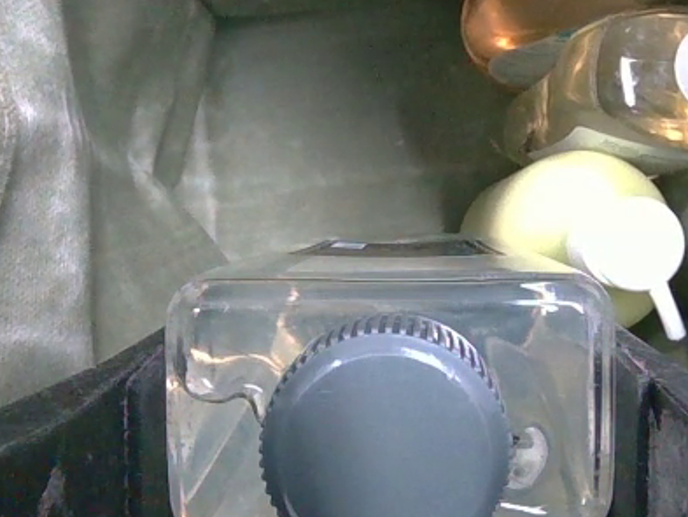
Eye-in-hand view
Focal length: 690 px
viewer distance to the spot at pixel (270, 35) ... 37.5 cm.
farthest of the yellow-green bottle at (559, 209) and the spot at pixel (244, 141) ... The spot at pixel (244, 141).
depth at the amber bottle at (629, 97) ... 22.8 cm.
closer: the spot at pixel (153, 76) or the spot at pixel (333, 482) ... The spot at pixel (333, 482).
